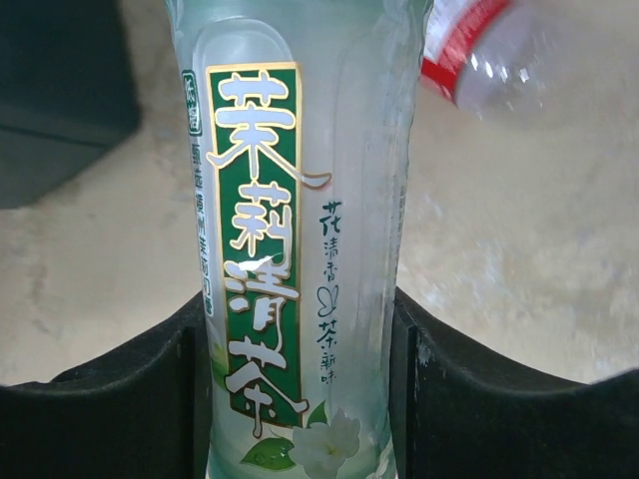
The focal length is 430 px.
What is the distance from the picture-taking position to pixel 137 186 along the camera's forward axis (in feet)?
1.48

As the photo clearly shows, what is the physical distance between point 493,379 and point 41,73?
1.363 feet

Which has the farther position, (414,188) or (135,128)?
(135,128)

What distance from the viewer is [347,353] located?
9.7 centimetres

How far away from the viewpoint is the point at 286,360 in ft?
0.31

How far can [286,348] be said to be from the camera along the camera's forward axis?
0.306 ft

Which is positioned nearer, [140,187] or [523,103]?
[523,103]

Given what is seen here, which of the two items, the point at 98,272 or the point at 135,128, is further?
the point at 98,272

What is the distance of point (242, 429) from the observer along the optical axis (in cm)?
10.0

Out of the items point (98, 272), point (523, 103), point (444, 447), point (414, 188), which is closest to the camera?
point (444, 447)

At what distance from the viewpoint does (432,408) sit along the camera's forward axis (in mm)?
83

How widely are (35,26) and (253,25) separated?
0.39 metres

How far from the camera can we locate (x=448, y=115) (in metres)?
0.30

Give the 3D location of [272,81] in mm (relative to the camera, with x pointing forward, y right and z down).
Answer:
(80, -9, -29)

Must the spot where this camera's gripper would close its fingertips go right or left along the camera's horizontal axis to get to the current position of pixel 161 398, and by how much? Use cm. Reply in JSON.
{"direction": "left", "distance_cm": 2.3}

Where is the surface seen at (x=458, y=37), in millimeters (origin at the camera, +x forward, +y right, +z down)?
(239, 76, -111)

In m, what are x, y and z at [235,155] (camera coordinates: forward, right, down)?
(0.085, -0.017, -0.017)

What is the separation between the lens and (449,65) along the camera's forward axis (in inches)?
9.72

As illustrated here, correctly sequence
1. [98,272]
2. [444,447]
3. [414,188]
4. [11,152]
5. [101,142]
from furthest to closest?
[98,272] → [101,142] → [11,152] → [414,188] → [444,447]

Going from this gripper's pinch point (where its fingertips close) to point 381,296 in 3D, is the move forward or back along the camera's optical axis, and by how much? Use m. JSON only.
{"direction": "back", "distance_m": 0.047}

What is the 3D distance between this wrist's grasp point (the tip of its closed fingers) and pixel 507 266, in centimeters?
18.3

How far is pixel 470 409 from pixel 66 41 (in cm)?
45.5

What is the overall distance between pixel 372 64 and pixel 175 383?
2.91 inches

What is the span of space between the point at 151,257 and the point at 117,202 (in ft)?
0.27

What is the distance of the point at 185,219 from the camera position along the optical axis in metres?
0.42

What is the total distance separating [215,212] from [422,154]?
24.5 centimetres

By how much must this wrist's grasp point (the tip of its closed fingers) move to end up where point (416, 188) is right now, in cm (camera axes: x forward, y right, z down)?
(16.1, 7.5, -5.4)
